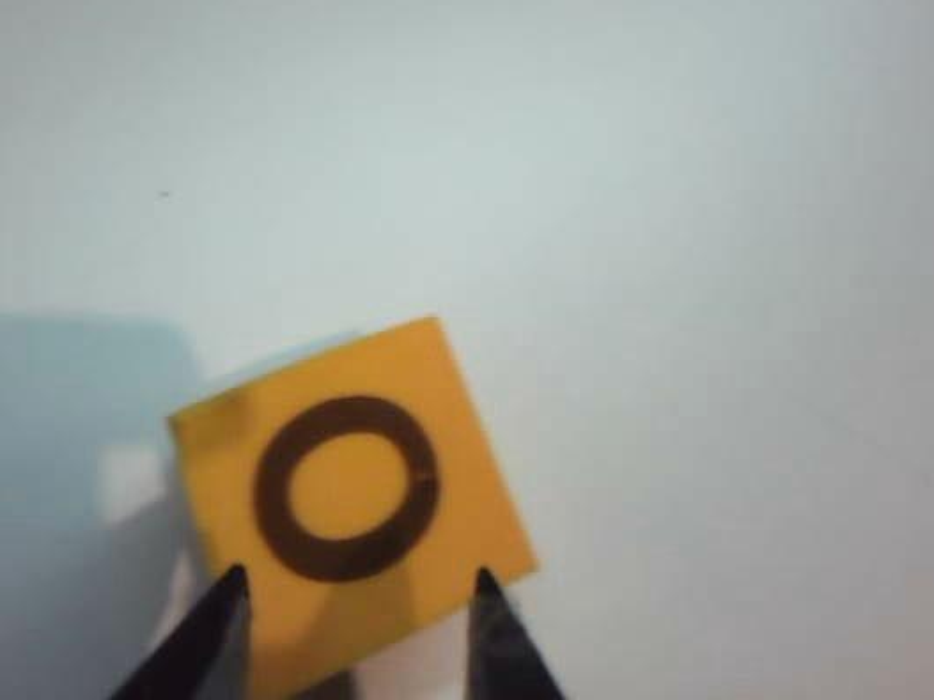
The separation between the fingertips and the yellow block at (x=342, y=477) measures 0.040 m.
